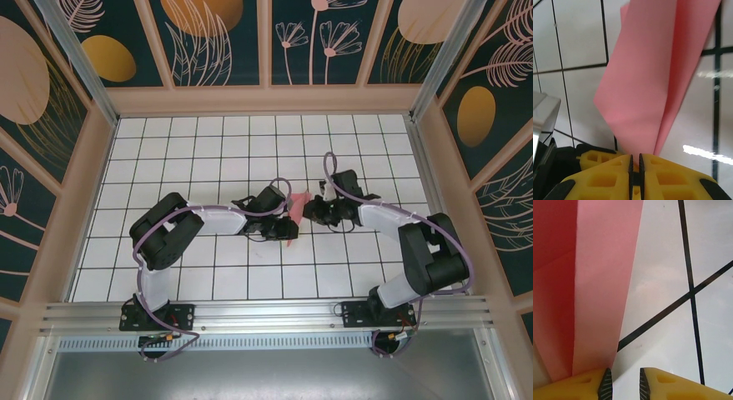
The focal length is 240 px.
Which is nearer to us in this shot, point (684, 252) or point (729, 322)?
point (684, 252)
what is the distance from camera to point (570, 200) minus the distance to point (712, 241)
-5.9 centimetres
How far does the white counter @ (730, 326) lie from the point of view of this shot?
16.2 centimetres
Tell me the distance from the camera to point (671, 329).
11.9 centimetres
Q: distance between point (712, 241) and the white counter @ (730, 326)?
6.4 centimetres
